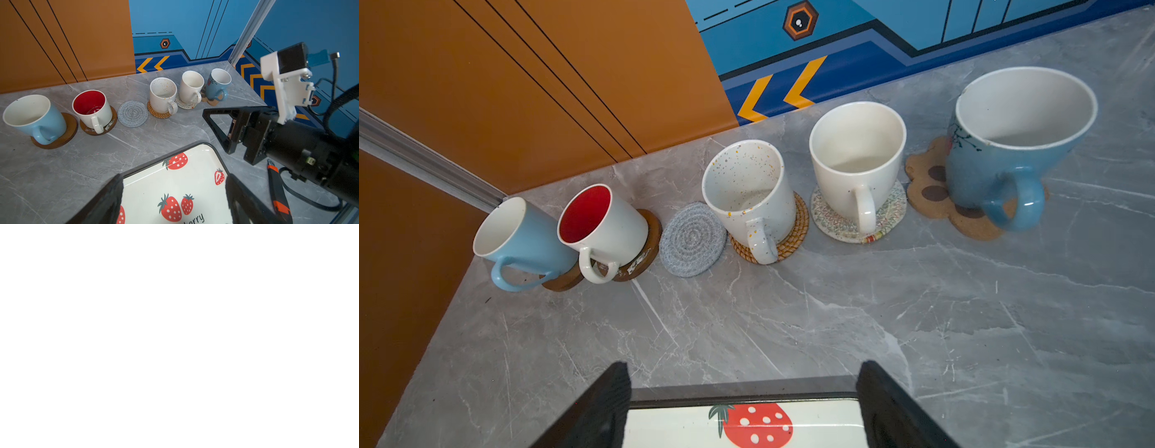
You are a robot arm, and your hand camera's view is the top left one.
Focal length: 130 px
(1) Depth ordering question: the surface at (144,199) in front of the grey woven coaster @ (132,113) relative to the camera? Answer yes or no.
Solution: Yes
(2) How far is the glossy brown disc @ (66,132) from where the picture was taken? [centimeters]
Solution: 38 centimeters, roughly.
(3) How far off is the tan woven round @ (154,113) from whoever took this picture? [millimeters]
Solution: Estimated at 471 millimeters.
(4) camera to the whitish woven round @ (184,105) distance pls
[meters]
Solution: 0.51 meters.
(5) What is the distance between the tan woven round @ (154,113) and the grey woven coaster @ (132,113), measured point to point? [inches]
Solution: Straight line: 3 inches.
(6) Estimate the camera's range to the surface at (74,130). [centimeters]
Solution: 38 centimeters, roughly.
